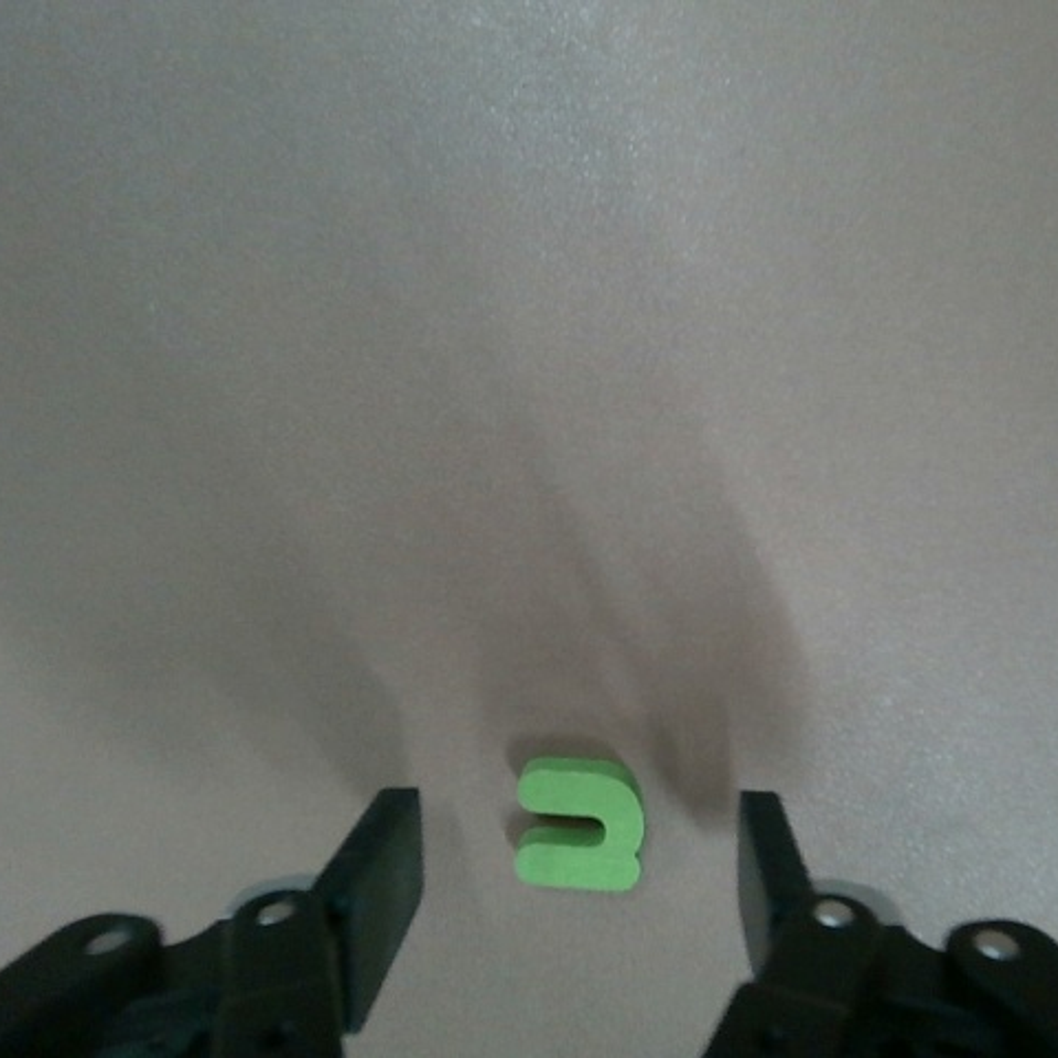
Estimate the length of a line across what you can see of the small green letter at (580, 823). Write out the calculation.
Real size ≈ 2.5 cm
Edges: (578, 888), (582, 760)
Size in pixels = √((582 - 578)² + (888 - 760)²) = 128 px
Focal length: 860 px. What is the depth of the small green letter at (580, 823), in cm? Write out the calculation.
Distance = focal length × real size / size in pixels = 860 × 2.5 / 128 = 16.8 cm
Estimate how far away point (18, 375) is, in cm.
15.9
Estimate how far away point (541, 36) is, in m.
0.151
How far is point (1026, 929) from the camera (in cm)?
10.7
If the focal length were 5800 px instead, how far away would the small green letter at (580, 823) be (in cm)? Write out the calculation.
Distance = focal length × real size / size in pixels = 5800 × 2.5 / 128 = 113.3 cm
